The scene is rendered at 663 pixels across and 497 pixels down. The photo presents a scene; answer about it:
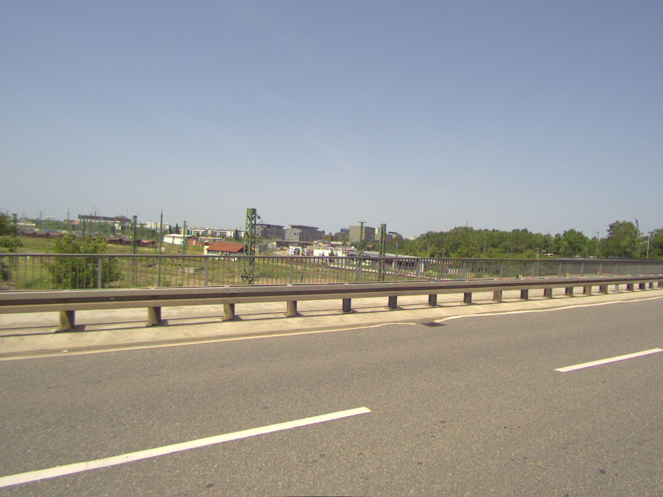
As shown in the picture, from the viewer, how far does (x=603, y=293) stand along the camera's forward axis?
14.4 m

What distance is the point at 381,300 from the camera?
10.2 metres

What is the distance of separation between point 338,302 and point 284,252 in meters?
2.53

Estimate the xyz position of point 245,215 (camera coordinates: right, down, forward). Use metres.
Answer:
(-4.54, -1.66, 21.39)

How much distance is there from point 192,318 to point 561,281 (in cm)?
1169

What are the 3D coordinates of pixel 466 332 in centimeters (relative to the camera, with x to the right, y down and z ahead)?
(245, 146, 744)

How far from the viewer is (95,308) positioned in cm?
775

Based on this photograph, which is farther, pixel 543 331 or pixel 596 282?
pixel 596 282

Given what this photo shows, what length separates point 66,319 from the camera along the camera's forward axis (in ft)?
21.3

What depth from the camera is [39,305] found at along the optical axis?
611 centimetres

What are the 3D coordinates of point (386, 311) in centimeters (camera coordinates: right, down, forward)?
(122, 135, 914)

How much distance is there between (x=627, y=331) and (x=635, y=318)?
87.3 inches

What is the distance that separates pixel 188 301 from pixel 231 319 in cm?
85

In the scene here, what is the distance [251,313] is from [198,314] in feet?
3.31

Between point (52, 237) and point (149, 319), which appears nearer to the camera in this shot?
point (149, 319)

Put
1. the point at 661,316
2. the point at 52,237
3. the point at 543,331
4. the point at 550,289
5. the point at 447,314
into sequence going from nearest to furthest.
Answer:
the point at 543,331, the point at 447,314, the point at 661,316, the point at 550,289, the point at 52,237

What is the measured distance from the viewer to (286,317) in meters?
7.95

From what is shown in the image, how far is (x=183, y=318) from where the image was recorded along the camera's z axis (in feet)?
24.4

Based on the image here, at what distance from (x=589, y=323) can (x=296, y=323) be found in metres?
6.15

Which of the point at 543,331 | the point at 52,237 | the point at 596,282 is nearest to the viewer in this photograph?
the point at 543,331

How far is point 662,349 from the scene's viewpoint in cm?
649

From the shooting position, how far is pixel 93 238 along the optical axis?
70.4ft

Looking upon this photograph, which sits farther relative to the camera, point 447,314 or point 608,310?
point 608,310
